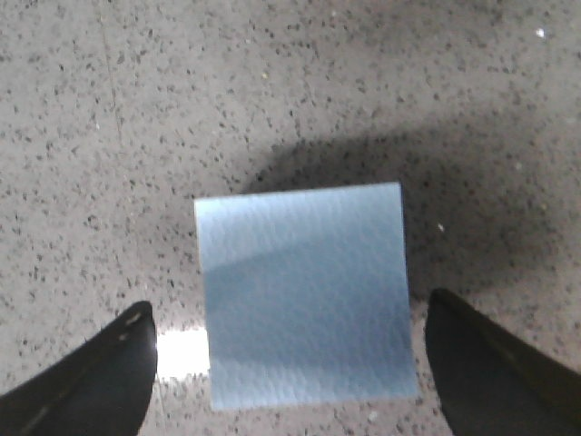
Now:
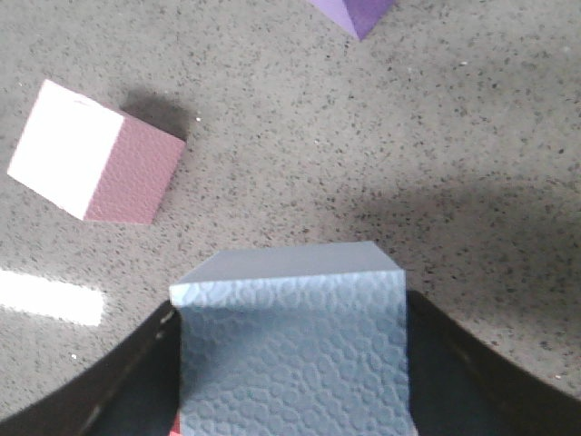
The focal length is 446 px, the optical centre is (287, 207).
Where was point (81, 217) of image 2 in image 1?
out of view
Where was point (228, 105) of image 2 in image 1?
out of view
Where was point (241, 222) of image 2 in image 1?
out of view
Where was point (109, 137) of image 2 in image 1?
out of view
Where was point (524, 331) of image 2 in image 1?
out of view
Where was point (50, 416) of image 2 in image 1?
on the gripper
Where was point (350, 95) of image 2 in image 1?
out of view
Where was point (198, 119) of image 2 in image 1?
out of view
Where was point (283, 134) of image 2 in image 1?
out of view
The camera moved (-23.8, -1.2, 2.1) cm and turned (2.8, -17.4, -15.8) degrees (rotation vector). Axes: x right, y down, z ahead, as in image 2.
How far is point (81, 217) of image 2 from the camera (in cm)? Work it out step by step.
Match in image 1: out of view, so can't triangulate
Depth ~ 23.9 cm
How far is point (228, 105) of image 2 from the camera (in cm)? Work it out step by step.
Match in image 1: out of view, so can't triangulate
Depth ~ 28.4 cm
